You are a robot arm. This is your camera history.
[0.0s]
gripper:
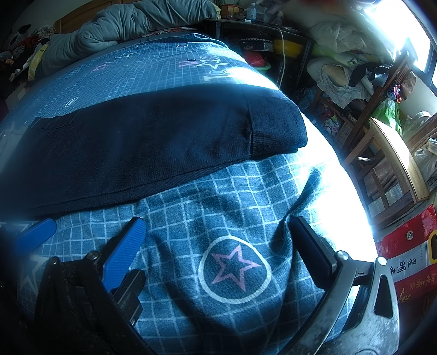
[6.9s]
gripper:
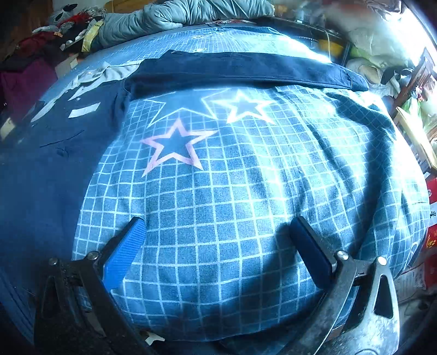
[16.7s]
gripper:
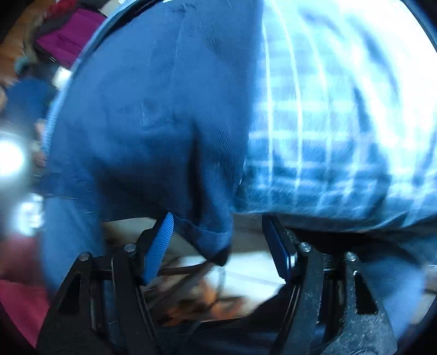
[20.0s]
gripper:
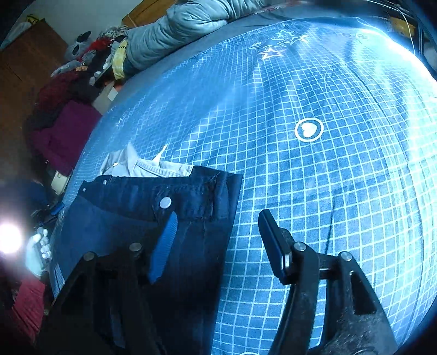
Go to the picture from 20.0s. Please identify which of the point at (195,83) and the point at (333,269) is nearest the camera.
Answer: The point at (333,269).
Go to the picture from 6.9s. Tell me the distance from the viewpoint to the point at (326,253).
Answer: About 5.9 cm from the camera.
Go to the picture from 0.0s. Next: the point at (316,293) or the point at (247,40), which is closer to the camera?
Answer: It's the point at (316,293).
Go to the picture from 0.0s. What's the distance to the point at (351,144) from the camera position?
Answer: Approximately 84.2 cm.
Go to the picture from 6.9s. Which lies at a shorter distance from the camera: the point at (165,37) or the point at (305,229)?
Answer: the point at (305,229)
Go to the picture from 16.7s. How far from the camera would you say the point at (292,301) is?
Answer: Its depth is about 4.5 cm.
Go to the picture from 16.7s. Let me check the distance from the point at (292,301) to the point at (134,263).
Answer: 6.7 cm
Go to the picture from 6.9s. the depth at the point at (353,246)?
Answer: Roughly 8.8 cm.
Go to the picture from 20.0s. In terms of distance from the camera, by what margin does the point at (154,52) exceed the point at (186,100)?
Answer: 46.1 cm.
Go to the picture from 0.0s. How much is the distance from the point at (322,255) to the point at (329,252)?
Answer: About 0.4 cm.
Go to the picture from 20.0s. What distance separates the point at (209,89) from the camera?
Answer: Maybe 32.1 cm.
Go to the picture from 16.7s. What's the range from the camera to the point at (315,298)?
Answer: I'd say 4.0 cm.
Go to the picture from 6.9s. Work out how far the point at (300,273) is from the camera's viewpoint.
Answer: Somewhere near 8.4 cm.
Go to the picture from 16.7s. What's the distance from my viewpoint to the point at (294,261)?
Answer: It's about 6.3 cm away.
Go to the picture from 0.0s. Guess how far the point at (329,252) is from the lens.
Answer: 6.1 cm or so.
